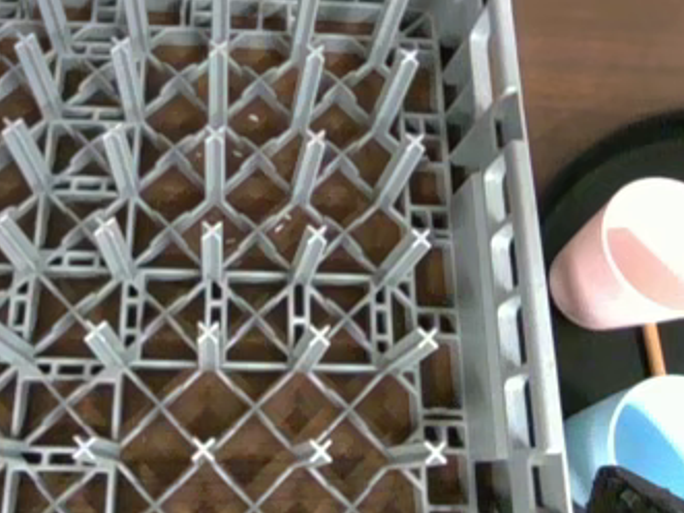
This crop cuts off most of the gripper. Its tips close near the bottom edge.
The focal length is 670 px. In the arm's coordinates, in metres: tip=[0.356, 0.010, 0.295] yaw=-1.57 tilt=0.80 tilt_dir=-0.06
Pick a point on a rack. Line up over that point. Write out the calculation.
Rack: pixel (492, 311)
Spot straight below the gripper: (232, 507)
Error right in the image ~ 0.139 m
Error up in the image ~ 0.102 m
Image right, in the arm's axes = (cos(yaw), sin(yaw)) = (cos(-1.57), sin(-1.57)) = (0.001, -1.000)
Image up, in the arm's axes = (-sin(yaw), cos(yaw)) = (1.000, 0.001)
Move = error right * image right + error up * image up = 0.139 * (0.001, -1.000) + 0.102 * (1.000, 0.001) = (0.102, -0.139) m
Goal = tip + move = (0.356, 0.010) + (0.102, -0.139) = (0.458, -0.129) m
Distance to move = sqrt(0.102**2 + (-0.139)**2) = 0.172 m
Lined up before the move (within 0.02 m)? 0.172 >= 0.02, so no
